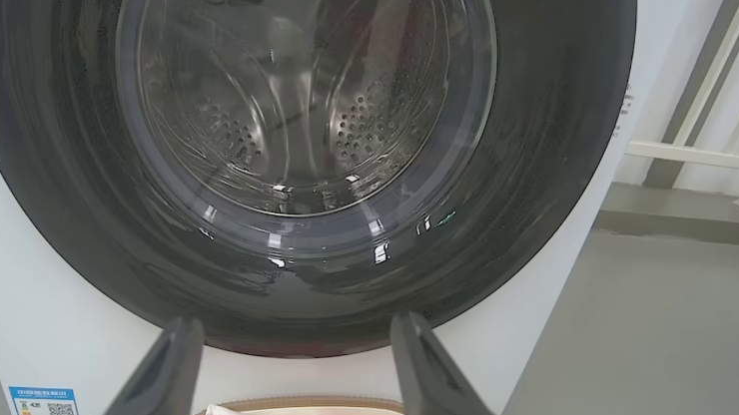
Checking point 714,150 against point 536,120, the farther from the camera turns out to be point 714,150.
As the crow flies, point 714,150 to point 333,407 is 1493 mm.
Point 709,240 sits 1584 mm from the camera.
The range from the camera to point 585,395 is 873 mm.
